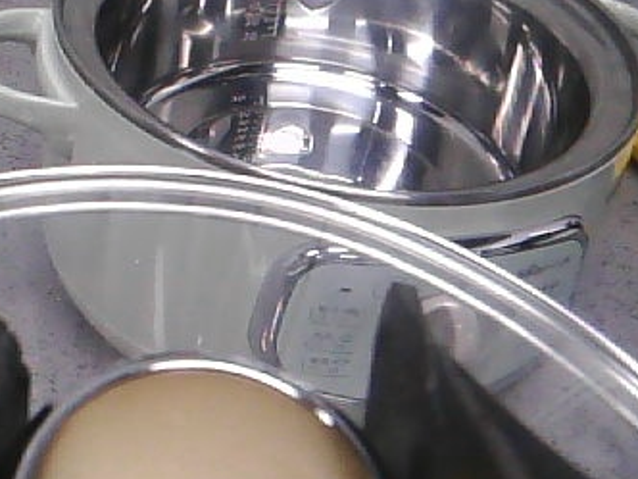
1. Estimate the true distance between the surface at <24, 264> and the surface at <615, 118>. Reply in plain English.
26.0cm
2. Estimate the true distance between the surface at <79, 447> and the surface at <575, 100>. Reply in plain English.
32.8cm
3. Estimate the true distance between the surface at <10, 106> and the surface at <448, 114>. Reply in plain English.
22.8cm
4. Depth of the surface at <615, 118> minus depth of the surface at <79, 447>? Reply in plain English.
Roughly 25.9cm farther from the camera.
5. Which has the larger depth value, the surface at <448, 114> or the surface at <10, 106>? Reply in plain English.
That would be the surface at <448, 114>.
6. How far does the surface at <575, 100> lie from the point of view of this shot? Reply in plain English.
Around 39.0cm.
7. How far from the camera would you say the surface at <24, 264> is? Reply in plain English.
42.7cm, roughly.
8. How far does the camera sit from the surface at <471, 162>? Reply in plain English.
That's 46.0cm.
